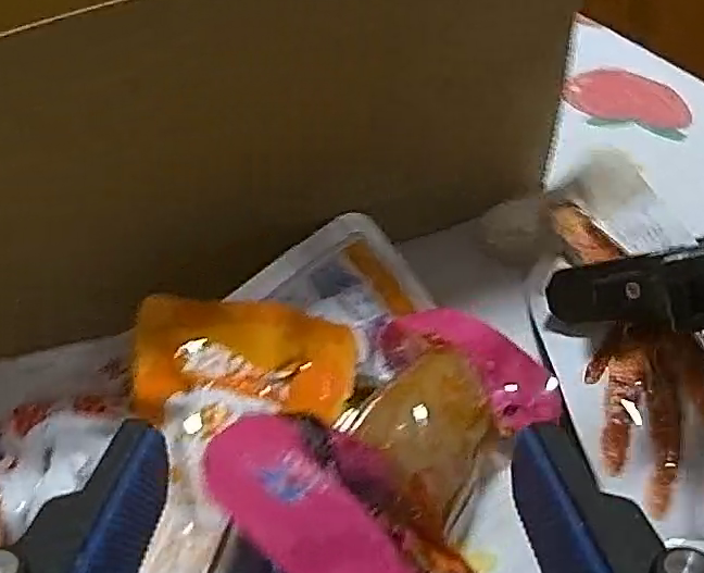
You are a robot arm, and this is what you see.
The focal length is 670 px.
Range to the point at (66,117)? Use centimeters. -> 16
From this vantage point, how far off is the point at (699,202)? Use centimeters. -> 29
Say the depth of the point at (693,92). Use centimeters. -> 37
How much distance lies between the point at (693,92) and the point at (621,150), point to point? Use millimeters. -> 102
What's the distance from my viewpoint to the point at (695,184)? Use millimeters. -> 298
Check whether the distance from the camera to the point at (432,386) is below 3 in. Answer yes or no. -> no
